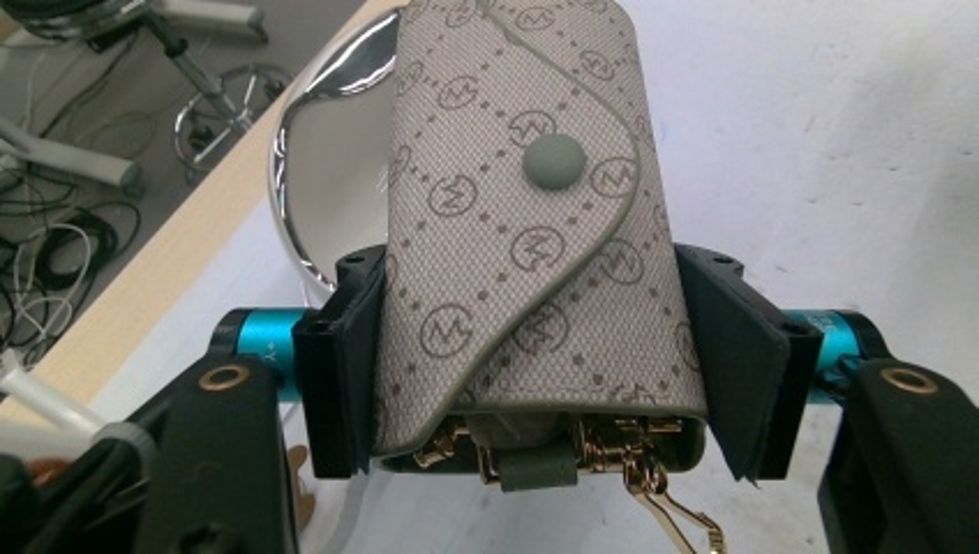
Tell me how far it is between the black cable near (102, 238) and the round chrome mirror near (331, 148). 1.391 meters.
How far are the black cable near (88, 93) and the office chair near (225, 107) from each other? 0.784 meters.
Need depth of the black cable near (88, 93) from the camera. 1.521 meters.
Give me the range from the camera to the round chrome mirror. 0.184 meters.
